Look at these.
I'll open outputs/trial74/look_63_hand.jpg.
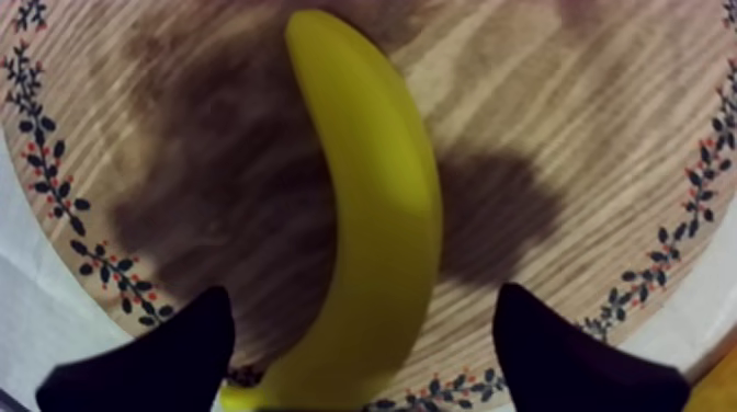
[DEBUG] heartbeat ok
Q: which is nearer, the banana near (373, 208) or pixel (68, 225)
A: banana near (373, 208)
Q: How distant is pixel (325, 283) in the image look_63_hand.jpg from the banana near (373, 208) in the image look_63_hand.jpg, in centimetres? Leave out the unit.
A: 5.4
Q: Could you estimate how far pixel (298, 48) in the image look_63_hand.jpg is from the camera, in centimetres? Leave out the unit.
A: 10.3
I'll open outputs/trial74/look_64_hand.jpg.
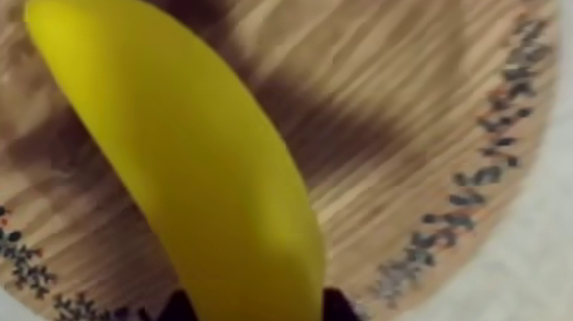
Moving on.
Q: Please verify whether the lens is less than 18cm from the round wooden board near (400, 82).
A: No
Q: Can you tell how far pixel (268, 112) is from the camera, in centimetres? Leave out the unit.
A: 24.0
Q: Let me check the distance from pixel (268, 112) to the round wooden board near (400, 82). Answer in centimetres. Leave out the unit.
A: 5.8
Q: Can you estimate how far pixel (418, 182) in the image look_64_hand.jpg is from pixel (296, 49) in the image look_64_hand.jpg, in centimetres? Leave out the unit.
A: 7.9
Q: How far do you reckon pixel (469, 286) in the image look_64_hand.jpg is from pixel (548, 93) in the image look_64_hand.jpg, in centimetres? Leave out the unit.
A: 10.3
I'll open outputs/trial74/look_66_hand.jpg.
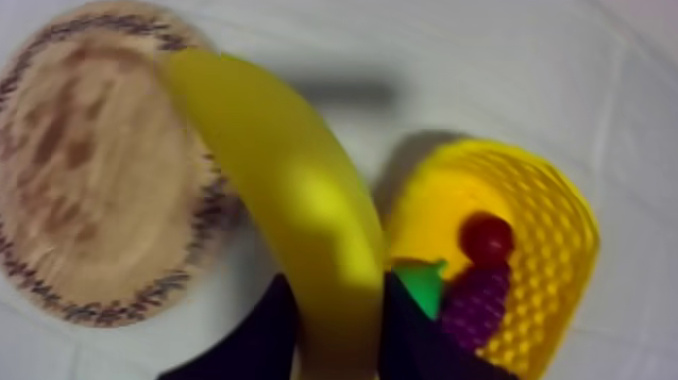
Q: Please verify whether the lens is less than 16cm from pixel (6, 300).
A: No
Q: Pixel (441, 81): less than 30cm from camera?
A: No
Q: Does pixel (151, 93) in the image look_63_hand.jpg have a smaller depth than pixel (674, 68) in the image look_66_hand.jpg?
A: Yes
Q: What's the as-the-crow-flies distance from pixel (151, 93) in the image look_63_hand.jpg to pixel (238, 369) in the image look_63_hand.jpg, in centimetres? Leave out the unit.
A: 11.4
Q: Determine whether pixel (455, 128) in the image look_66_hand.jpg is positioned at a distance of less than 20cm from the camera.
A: No
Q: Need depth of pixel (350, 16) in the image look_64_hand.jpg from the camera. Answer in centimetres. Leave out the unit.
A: 23.5
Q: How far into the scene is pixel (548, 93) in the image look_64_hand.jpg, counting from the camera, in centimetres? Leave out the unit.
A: 24.0
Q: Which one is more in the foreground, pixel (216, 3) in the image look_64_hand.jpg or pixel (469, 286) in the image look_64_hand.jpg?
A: pixel (216, 3) in the image look_64_hand.jpg
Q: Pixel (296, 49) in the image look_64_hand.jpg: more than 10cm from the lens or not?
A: Yes
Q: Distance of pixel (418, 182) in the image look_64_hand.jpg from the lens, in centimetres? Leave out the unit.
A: 24.8
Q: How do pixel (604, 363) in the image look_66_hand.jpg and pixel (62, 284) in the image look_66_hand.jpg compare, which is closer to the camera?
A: pixel (62, 284) in the image look_66_hand.jpg
